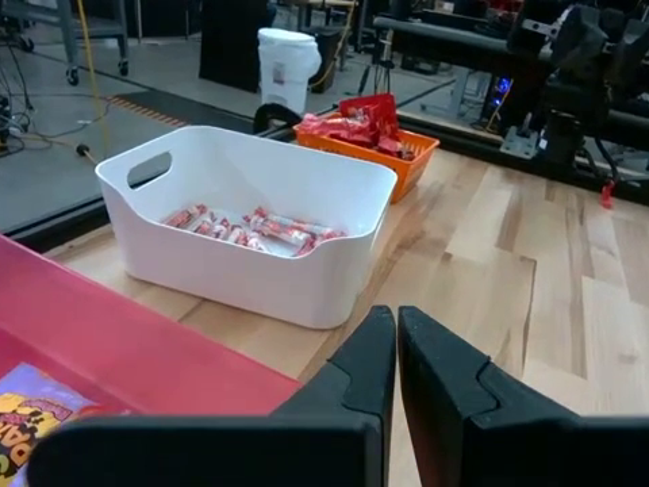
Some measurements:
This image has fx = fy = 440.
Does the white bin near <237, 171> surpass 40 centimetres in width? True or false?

false

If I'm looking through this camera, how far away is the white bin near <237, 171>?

Close to 40.5 centimetres.

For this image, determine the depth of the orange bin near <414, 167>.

The orange bin near <414, 167> sits about 48.6 centimetres away.

